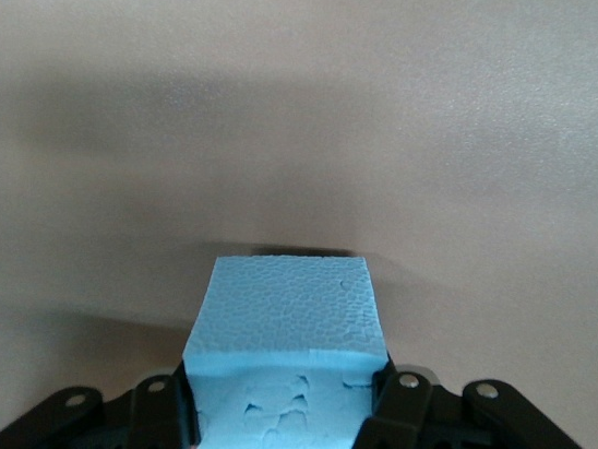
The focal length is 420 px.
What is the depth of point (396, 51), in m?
0.165
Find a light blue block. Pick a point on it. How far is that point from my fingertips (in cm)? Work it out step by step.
Where the fingertips would meet: at (291, 342), depth ≈ 16.4 cm
Light blue block: at (286, 347), depth ≈ 12.2 cm
Ahead = object depth − fingertip depth = 12.2 − 16.4 = -4.2 cm
Right of the fingertips ≈ 0.1 cm
Down from the fingertips ≈ -1.4 cm
Total distance = √(ahead² + right² + down²) = √((-4.2)² + 0.1² + (-1.4)²) = 4.4 cm
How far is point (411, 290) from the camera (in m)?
0.183
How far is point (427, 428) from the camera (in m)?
0.097
